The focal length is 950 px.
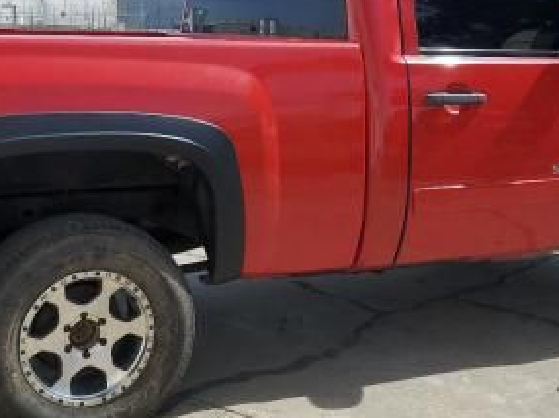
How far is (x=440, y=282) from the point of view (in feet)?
18.9

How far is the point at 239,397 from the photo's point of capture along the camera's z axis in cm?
400

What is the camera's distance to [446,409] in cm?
393

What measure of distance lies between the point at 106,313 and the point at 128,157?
60 cm

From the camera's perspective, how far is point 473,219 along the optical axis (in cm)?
408

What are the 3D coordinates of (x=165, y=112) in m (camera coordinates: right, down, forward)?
(-0.40, -0.34, 3.31)

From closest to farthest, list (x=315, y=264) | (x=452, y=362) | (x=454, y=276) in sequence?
(x=315, y=264), (x=452, y=362), (x=454, y=276)

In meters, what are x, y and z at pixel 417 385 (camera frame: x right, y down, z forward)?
(0.60, 0.77, 4.18)

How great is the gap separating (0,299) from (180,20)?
257cm

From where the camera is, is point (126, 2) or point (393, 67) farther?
point (126, 2)

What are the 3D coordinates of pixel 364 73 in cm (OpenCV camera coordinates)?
(33, -53, 369)

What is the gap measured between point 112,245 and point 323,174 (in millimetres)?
850

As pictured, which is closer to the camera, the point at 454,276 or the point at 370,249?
the point at 370,249

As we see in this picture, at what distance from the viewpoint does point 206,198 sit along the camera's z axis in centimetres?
359

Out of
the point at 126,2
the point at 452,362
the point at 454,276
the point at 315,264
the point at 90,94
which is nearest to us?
the point at 90,94

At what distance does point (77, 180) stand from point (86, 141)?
18.2 inches

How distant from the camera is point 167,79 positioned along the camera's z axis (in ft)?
10.9

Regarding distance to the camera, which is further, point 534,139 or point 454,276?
point 454,276

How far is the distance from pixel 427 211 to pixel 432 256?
24 cm

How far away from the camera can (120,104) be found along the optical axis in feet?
10.6

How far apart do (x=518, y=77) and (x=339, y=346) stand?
153 cm

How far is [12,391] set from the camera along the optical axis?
330cm

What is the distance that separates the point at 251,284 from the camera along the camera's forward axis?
570 cm
